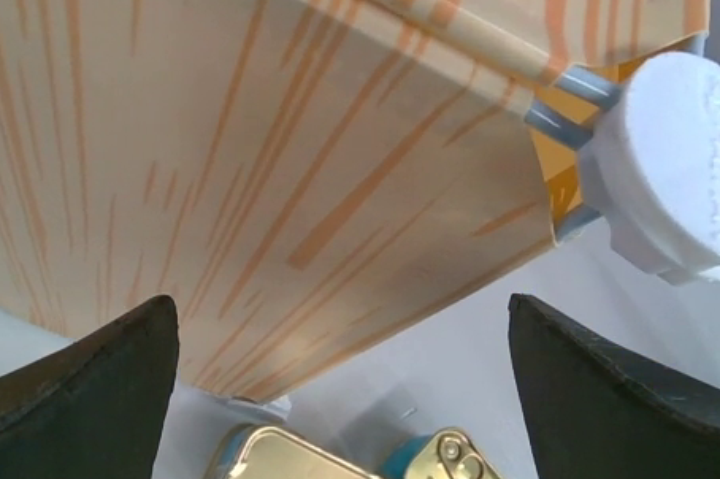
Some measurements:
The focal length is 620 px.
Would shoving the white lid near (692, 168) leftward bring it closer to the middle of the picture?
yes
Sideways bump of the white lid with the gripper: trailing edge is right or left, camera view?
left
